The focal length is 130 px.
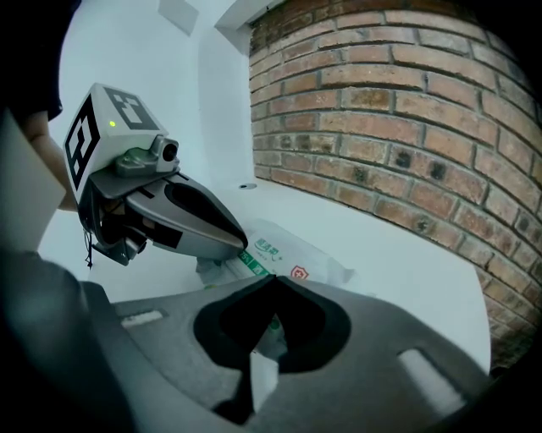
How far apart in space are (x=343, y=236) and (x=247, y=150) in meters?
0.487

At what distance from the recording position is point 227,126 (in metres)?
0.419

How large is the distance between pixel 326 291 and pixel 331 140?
1.113 ft

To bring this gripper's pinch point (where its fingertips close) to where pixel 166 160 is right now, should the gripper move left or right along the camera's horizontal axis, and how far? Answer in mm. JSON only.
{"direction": "left", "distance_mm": 102}

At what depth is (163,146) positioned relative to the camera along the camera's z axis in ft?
0.295

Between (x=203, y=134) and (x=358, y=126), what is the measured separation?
18.97 inches

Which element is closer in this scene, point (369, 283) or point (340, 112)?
point (369, 283)

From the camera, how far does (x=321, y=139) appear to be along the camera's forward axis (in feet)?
0.998

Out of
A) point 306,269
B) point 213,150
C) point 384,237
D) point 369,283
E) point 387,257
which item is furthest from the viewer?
point 213,150

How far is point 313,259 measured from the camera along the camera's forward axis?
0.129 m

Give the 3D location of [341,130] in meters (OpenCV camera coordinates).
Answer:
(0.166, -0.202, 0.258)

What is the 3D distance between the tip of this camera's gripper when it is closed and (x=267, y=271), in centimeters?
1.8

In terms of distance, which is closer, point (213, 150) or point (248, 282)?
point (248, 282)

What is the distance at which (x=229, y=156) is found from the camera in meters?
0.475

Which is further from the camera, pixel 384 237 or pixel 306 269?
pixel 384 237

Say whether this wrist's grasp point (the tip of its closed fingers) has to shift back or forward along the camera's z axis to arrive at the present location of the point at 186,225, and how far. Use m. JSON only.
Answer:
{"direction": "back", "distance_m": 0.021}

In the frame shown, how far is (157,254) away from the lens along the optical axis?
0.647ft

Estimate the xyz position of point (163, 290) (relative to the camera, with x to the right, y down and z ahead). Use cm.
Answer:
(-16.5, 11.6, 13.9)

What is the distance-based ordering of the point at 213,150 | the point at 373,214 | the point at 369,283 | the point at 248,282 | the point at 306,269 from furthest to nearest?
the point at 213,150 → the point at 373,214 → the point at 369,283 → the point at 306,269 → the point at 248,282

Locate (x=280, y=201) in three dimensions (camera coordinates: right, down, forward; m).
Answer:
(0.021, -0.034, 0.366)

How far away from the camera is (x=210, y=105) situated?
0.348 metres

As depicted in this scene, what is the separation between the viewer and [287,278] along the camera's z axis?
101 mm

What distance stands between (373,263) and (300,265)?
0.154 metres

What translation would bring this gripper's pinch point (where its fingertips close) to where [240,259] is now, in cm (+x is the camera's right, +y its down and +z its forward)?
(-2.7, -0.7, 1.6)

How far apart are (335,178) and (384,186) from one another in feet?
0.411

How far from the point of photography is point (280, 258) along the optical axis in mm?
132

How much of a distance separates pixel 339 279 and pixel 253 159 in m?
0.546
